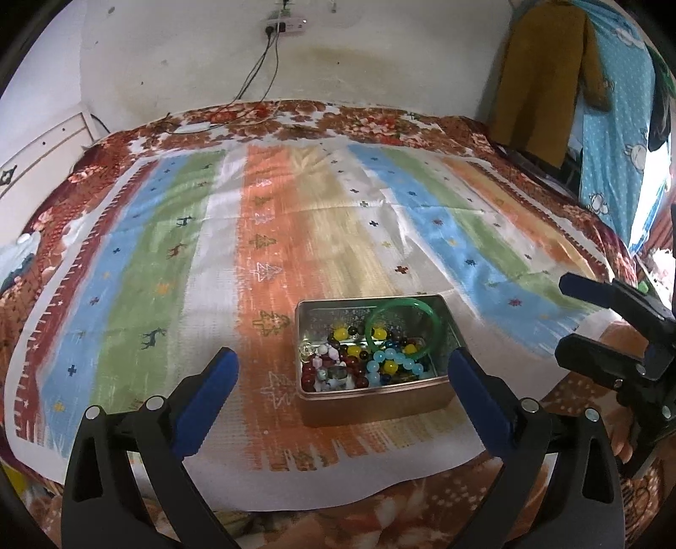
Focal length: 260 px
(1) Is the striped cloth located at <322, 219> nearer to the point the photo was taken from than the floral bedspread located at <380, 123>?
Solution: Yes
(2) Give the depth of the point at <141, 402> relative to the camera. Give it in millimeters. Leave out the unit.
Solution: 177
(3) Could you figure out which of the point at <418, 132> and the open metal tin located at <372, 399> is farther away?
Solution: point at <418, 132>
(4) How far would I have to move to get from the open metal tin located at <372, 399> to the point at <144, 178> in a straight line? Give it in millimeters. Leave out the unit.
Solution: 747
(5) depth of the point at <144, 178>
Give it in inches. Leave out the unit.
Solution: 20.2
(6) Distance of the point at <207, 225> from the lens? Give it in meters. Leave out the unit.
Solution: 0.393
